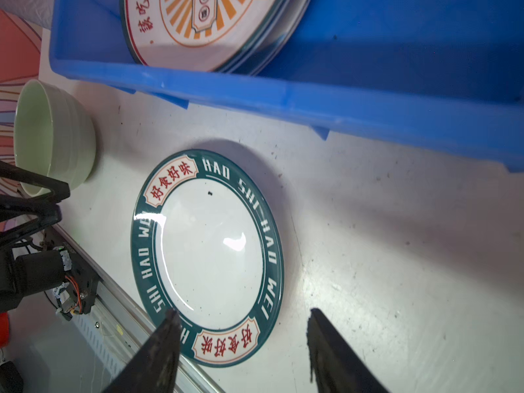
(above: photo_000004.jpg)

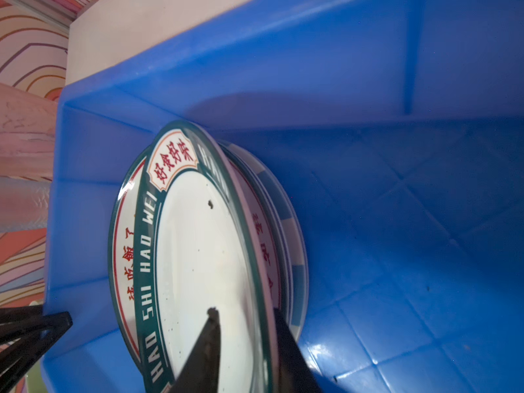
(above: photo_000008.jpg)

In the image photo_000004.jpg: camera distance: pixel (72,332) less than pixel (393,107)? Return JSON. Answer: {"estimate": false}
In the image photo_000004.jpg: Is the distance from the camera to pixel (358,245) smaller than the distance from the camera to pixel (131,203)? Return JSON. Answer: {"estimate": true}
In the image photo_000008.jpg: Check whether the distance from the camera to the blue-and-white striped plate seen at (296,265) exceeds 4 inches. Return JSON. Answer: {"estimate": true}
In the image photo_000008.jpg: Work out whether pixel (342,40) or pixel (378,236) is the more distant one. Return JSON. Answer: {"estimate": "pixel (378,236)"}
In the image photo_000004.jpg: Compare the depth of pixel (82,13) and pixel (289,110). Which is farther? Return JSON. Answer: {"estimate": "pixel (82,13)"}
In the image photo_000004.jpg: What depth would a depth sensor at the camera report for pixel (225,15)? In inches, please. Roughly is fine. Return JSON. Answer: {"estimate_in": 7}
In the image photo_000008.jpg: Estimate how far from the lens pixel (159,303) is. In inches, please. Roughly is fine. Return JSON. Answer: {"estimate_in": 8}
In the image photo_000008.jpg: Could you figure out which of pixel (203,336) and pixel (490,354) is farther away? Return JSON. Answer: {"estimate": "pixel (490,354)"}
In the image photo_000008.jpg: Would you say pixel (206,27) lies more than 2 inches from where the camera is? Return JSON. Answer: {"estimate": true}
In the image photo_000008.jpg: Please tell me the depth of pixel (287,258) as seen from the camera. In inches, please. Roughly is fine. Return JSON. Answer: {"estimate_in": 5}
